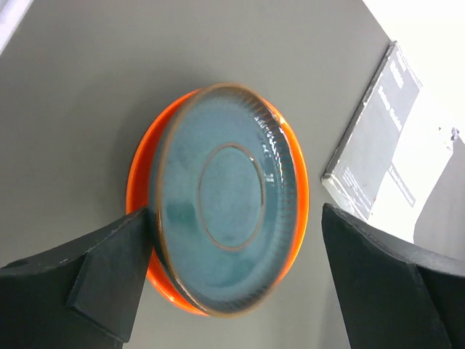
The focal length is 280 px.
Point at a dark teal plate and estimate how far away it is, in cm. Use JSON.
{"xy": [223, 190], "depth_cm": 19.3}
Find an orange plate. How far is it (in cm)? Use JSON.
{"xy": [141, 167], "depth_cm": 15.4}
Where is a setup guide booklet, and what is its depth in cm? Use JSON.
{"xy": [391, 156], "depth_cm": 36.6}
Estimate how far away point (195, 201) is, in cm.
17.6
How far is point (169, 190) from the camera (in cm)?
15.8
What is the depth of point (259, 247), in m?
0.209
